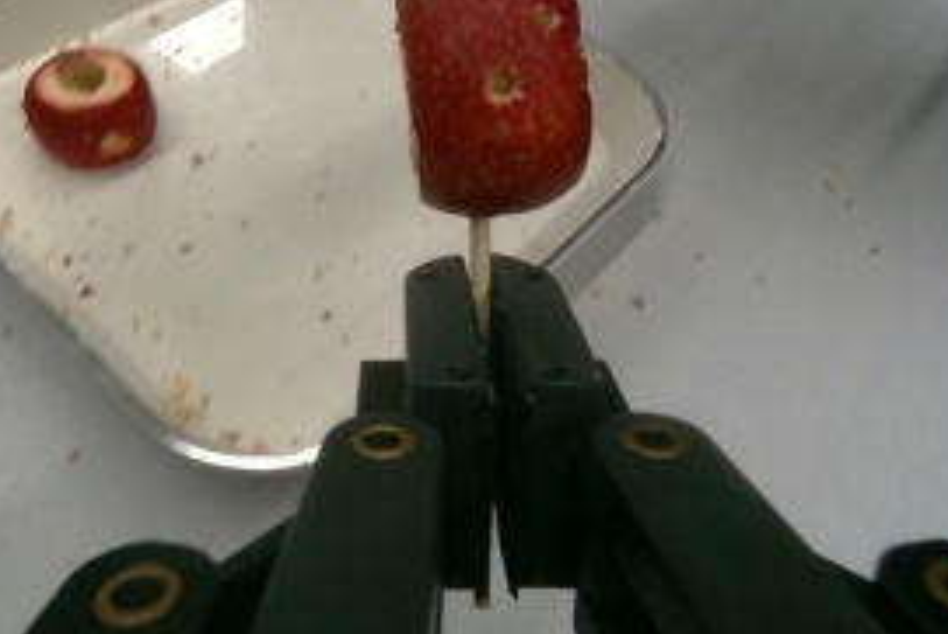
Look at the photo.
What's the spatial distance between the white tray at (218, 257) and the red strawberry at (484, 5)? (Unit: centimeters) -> Roughly 10.5 cm in a straight line.
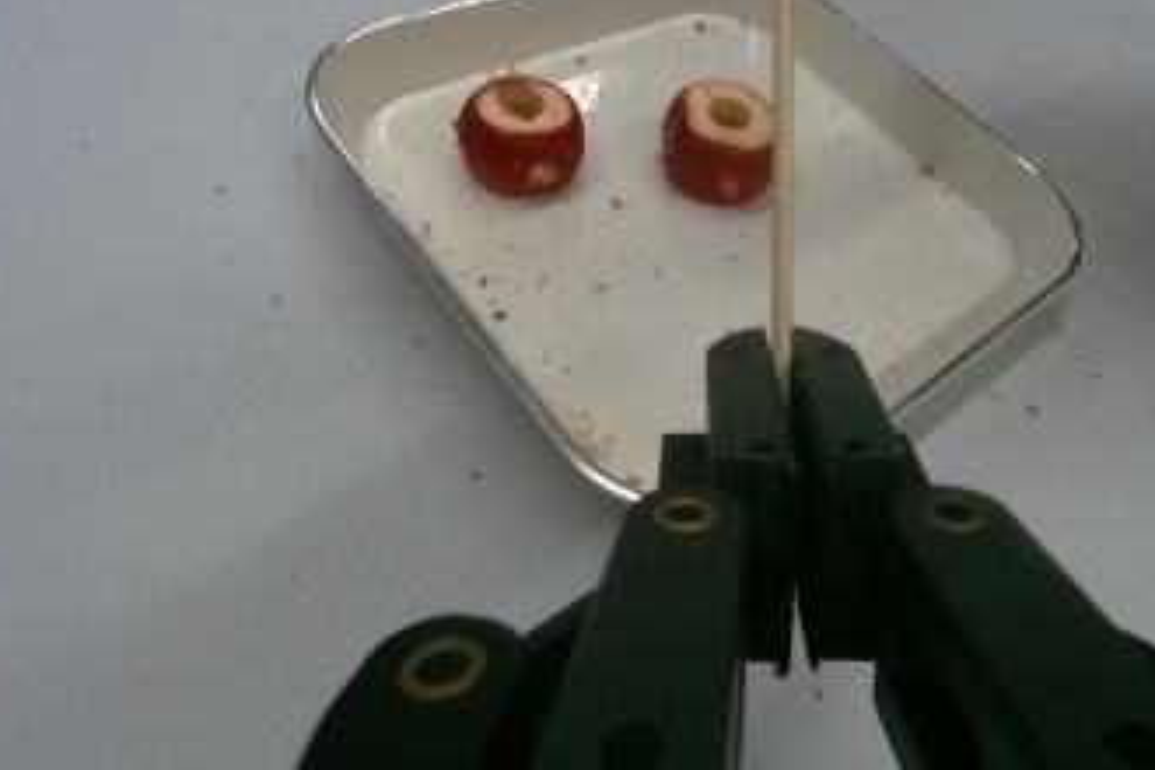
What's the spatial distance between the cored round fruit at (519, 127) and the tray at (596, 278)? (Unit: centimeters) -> Roughly 3.7 cm in a straight line.
